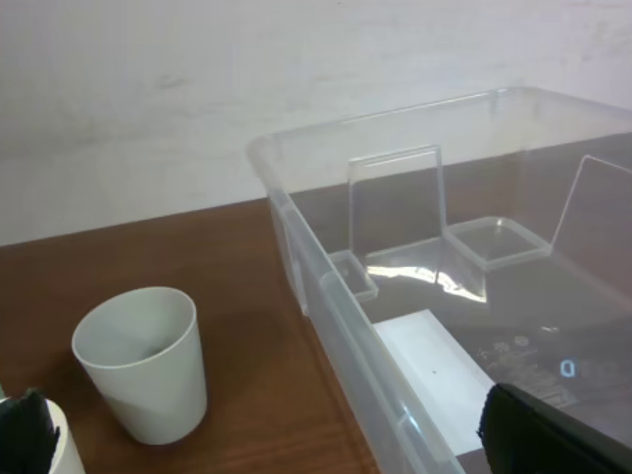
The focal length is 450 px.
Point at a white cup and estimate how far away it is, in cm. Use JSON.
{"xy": [136, 335], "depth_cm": 32.1}
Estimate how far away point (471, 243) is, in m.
0.45
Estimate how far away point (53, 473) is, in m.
0.20
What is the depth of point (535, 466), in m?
0.08
